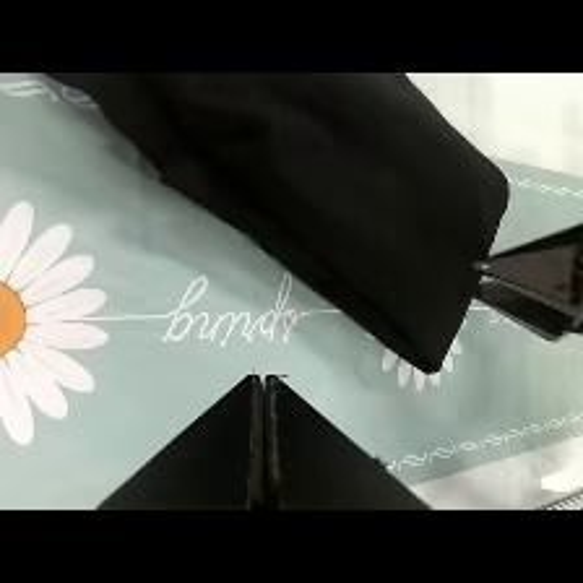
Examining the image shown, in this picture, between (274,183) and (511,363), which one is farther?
(511,363)

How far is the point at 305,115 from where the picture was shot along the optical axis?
37.1 centimetres

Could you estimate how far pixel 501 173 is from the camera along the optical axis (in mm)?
488

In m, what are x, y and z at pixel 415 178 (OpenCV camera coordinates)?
(0.097, -0.084, 0.423)

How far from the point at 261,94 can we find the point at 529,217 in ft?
1.124

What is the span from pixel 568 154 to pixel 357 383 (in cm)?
37.5

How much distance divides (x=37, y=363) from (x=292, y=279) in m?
0.170

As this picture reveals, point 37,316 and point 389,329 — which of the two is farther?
point 389,329

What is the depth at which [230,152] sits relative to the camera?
35.4cm

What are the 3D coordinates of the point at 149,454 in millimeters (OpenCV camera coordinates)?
(-66, 83, 340)

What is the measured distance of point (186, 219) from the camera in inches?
14.22

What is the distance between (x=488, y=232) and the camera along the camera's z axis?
18.60 inches

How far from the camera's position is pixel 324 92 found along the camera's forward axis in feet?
1.221

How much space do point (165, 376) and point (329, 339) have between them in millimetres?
126

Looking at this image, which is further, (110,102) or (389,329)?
(389,329)

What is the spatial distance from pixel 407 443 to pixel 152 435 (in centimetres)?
21.1

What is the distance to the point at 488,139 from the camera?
55.0 cm

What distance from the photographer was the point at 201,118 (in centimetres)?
34.1

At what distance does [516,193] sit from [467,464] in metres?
0.250

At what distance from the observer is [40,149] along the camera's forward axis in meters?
0.312

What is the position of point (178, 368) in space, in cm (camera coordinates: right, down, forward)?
(-5.2, 3.8, 35.3)
